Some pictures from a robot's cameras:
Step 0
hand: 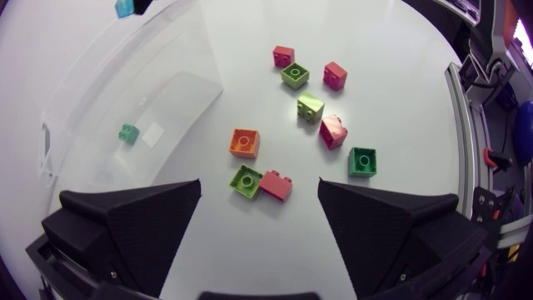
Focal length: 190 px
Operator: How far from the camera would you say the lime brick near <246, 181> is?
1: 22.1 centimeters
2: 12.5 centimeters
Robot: 1
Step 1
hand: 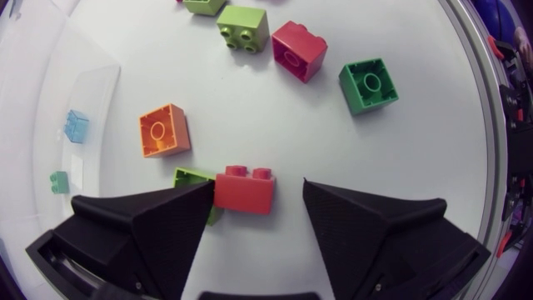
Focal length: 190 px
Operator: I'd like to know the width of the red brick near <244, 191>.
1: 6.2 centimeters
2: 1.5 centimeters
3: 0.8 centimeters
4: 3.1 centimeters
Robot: 4
